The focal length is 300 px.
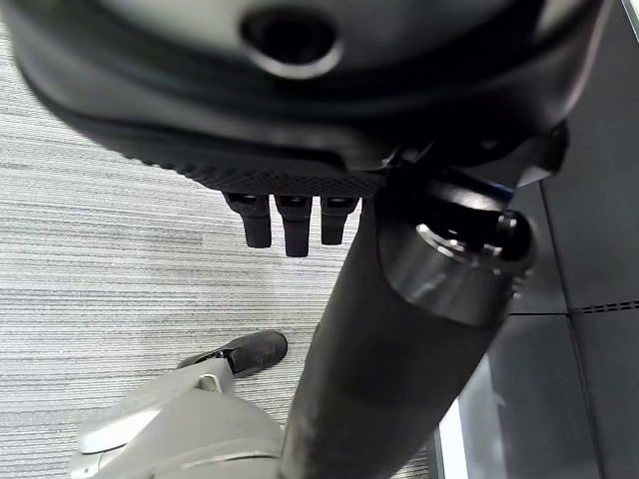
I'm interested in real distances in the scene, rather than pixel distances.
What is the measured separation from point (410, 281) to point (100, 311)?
0.621m

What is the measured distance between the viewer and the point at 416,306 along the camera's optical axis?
0.256 ft

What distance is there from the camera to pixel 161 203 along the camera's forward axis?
0.584m

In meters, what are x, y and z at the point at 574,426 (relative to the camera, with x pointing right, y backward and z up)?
(0.456, -0.569, -0.332)

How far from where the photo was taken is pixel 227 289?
58.3 cm

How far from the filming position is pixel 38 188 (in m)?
0.531

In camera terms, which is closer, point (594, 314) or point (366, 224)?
point (366, 224)

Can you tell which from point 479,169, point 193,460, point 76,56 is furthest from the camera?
point 193,460

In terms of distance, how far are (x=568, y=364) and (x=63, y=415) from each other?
905 mm

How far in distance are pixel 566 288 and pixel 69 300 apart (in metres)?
0.948

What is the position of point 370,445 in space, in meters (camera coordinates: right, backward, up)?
(0.013, -0.103, -0.066)

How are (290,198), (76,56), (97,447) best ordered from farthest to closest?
1. (97,447)
2. (290,198)
3. (76,56)

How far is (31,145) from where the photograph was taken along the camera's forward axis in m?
0.542

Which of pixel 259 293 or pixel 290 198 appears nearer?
pixel 290 198

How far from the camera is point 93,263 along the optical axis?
21.00 inches

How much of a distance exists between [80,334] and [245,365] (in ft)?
0.932

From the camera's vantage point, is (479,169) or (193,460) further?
(193,460)

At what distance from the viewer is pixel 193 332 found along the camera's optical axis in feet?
1.811

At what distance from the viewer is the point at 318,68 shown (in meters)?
0.049

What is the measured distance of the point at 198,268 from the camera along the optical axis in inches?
22.71

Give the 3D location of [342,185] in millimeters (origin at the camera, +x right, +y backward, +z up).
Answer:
(2, -81, 18)

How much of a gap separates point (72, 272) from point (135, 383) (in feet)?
0.722

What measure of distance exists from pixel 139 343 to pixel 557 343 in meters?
0.784
